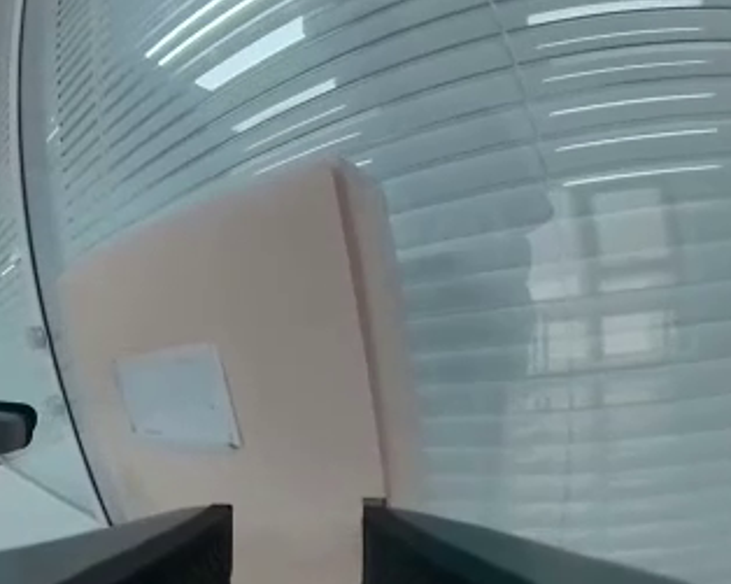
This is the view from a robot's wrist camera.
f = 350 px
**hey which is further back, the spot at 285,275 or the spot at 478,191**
The spot at 478,191

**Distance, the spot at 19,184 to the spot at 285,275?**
0.478 m

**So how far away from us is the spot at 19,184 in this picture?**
0.322 m

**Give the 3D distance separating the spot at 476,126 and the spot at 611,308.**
0.126 m

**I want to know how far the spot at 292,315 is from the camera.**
0.135 m

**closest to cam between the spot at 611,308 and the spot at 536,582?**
The spot at 536,582

